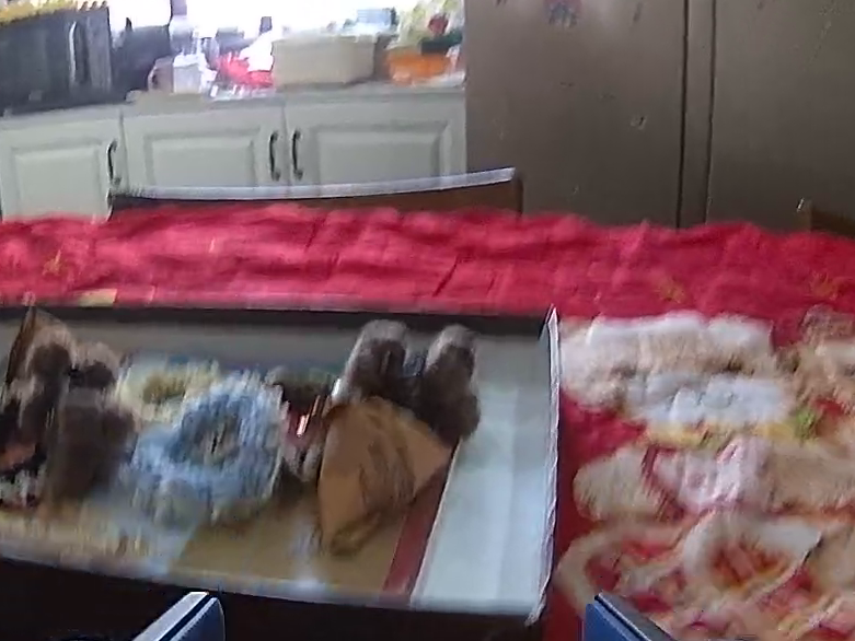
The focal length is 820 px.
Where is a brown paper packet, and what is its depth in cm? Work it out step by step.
Pixel: (383, 453)
Endpoints: (318, 512), (412, 415)
Apparent size = sqrt((412 - 318)**2 + (512 - 415)**2) = 135 px
Real size ~ 4.6 cm
Depth = focal length * real size / apparent size = 820 * 4.6 / 135 = 27.9 cm
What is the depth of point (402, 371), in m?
0.314
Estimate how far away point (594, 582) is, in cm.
25.6
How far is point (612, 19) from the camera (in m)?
1.264
